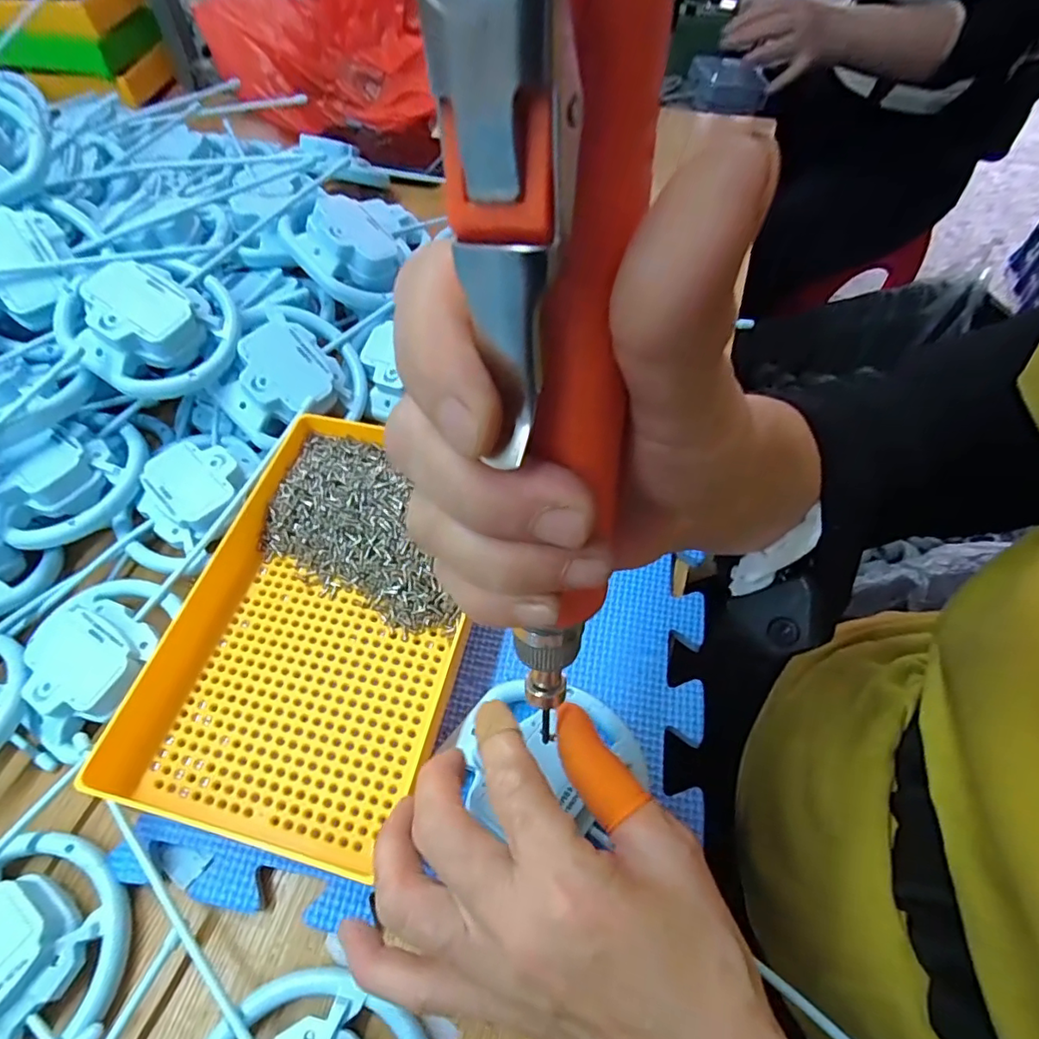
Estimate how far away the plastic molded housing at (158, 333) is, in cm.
34.6
